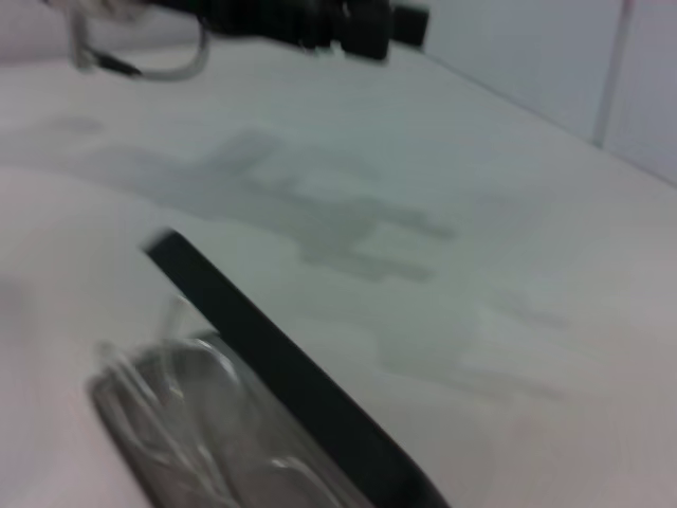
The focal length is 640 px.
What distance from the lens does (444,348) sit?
0.355 meters

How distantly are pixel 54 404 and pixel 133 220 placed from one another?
16.3cm

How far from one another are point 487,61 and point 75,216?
41.6 centimetres

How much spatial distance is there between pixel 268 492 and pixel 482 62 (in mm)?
507

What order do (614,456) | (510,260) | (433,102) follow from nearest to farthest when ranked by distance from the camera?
(614,456) → (510,260) → (433,102)

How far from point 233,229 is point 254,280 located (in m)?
0.061

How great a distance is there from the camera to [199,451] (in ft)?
0.951

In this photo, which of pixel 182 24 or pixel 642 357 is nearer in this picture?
pixel 642 357

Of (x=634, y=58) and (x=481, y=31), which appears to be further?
(x=481, y=31)

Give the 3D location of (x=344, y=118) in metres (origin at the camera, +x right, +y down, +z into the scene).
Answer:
(-0.001, -0.130, 0.604)

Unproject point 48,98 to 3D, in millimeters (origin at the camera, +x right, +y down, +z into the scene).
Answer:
(-286, -151, 622)

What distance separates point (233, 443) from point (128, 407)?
0.185 feet

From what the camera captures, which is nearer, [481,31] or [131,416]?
[131,416]

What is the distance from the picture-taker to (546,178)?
510 mm

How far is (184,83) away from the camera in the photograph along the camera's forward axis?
2.206 ft

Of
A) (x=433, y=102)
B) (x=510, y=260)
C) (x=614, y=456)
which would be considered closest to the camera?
(x=614, y=456)

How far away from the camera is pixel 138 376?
32.5 cm

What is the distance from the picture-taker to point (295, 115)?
0.604 m

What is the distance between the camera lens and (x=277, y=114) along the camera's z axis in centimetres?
60.7

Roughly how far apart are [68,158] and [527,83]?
0.409 m

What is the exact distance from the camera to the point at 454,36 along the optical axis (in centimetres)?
67.9

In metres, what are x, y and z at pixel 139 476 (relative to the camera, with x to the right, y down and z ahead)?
(-0.090, 0.096, 0.281)

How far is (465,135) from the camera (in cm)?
57.2
